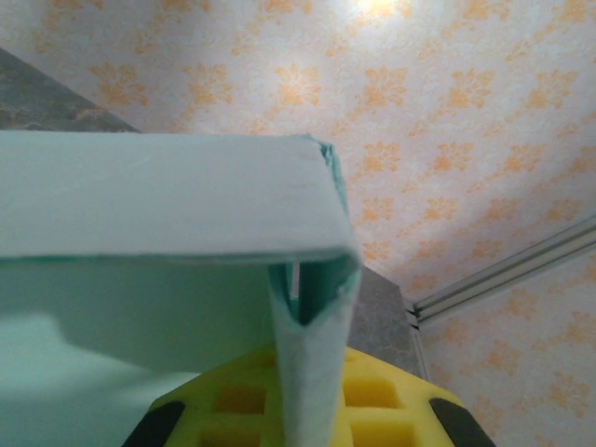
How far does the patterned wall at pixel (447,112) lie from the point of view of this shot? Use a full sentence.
From the lens, the patterned wall at pixel (447,112) is about 42.1 cm away.

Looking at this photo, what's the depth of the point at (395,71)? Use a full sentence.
The point at (395,71) has a depth from the camera of 38.4 cm.

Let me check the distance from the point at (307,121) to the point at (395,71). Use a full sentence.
A string stretched from the point at (307,121) to the point at (395,71) would measure 10.9 cm.

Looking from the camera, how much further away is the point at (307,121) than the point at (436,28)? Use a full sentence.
The point at (307,121) is farther from the camera than the point at (436,28) by 6.8 cm.

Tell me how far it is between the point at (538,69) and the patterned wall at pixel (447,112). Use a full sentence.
The segment joining the point at (538,69) and the patterned wall at pixel (447,112) has a length of 9.9 cm.

